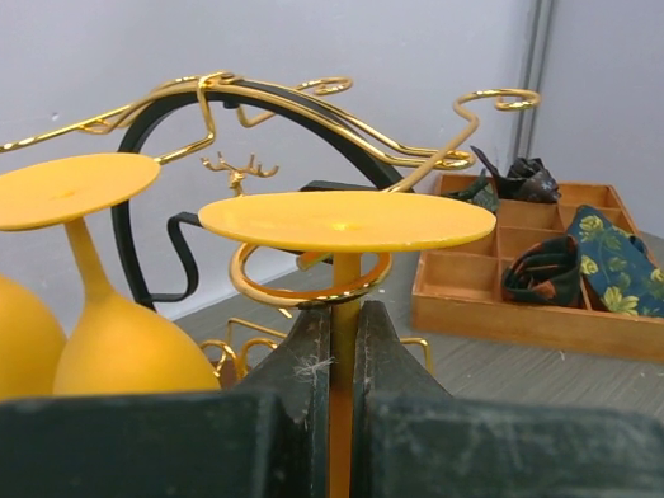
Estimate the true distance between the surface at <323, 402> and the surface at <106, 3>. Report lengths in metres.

Roughly 0.474 metres.

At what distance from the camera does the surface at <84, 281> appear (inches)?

Around 8.4 inches.

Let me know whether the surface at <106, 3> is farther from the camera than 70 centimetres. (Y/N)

N

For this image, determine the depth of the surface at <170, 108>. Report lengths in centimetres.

I'd say 28.5 centimetres.

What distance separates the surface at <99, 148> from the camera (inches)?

It's about 18.8 inches away.

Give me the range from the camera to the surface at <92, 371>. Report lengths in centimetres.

It's 21.4 centimetres away.

